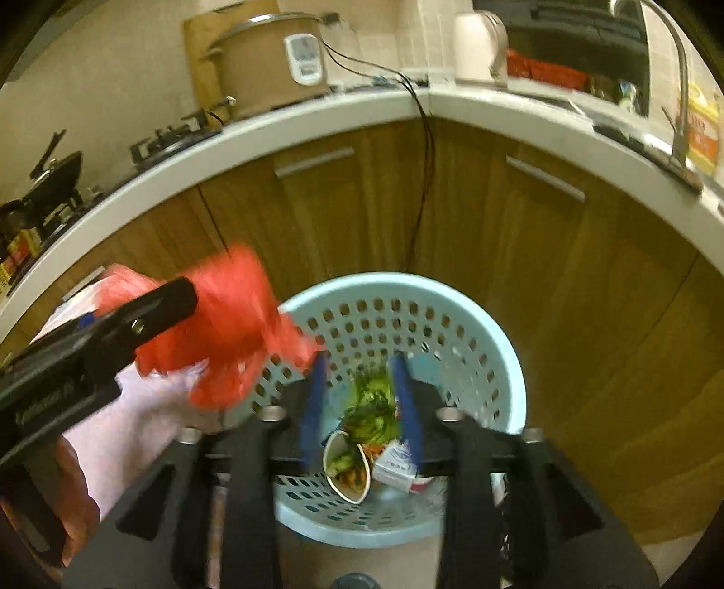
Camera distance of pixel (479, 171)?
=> about 42.5 cm
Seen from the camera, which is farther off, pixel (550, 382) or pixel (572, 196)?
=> pixel (550, 382)
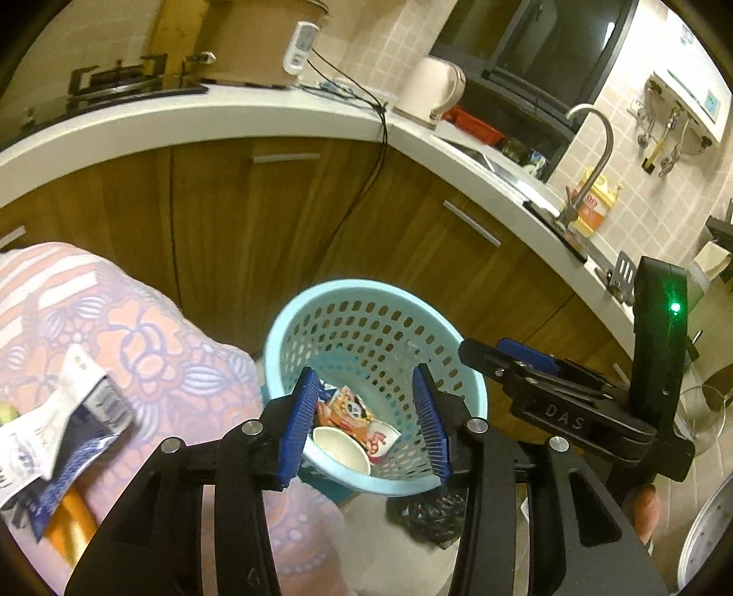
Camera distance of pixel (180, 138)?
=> about 24.4 cm
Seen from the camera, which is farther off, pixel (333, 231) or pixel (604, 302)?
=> pixel (333, 231)
